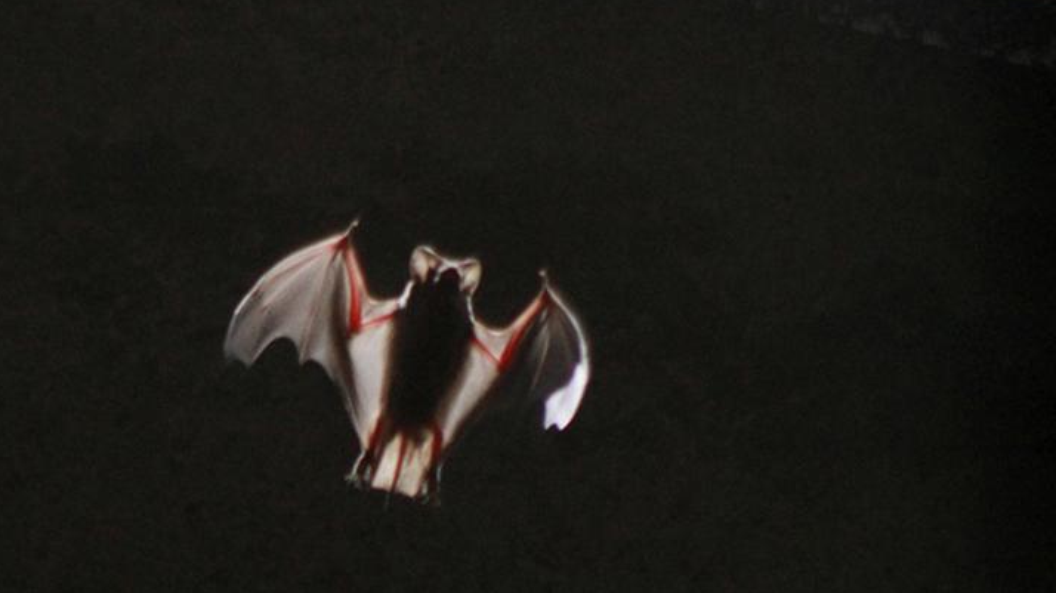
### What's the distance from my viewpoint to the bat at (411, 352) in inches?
26.6 inches

